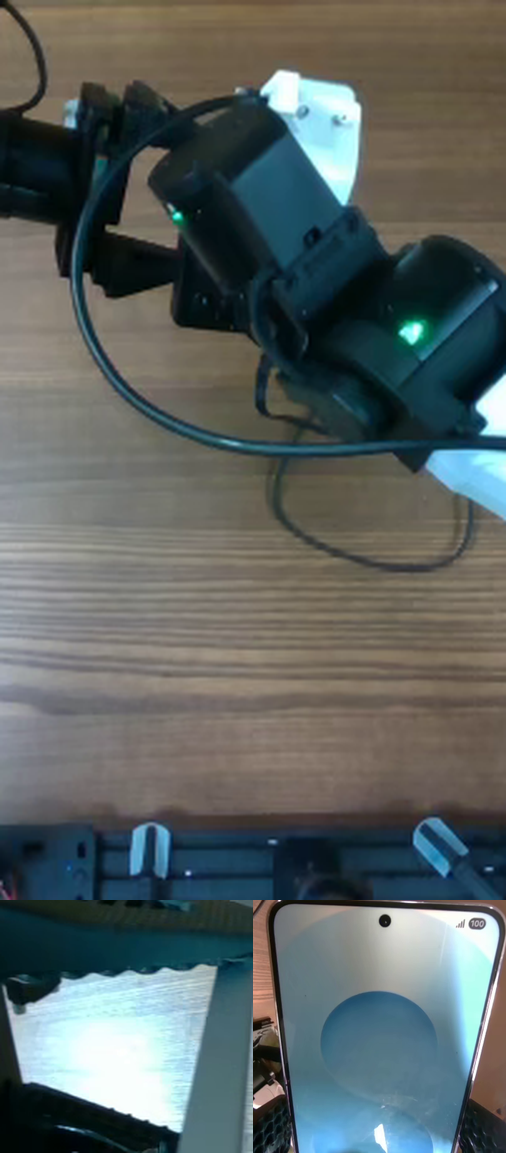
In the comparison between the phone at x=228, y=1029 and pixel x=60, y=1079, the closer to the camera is the phone at x=228, y=1029.
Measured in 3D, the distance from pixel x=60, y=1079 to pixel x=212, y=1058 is 40.1 cm.
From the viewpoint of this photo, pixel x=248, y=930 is 9.0 cm away.
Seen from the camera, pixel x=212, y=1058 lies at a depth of 8.4 cm.
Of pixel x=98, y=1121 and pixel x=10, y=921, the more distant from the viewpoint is pixel x=98, y=1121.
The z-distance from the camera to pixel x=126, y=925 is 8.3 cm.
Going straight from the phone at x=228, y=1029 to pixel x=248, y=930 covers 2.0 cm.
